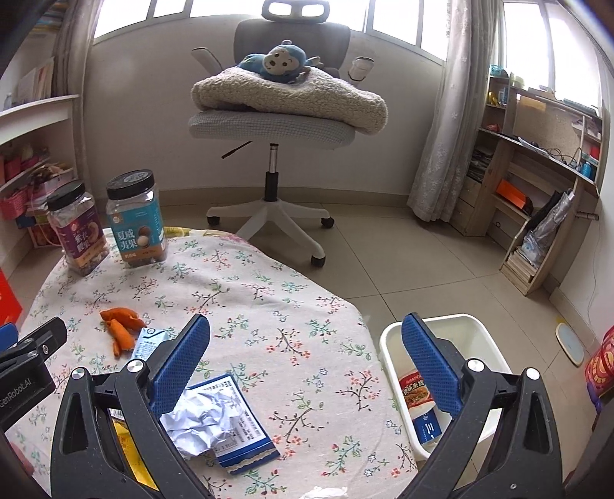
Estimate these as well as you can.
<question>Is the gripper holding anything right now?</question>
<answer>No, its jaws are wide open with nothing held between them.</answer>
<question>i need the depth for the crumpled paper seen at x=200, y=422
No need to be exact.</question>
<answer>about 16 centimetres</answer>
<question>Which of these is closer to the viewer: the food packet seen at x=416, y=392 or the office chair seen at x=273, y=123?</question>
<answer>the food packet</answer>
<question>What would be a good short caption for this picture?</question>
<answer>Robot gripper over a cluttered floral tablecloth</answer>
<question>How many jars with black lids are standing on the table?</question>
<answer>There are two jars with black lids on the table.</answer>
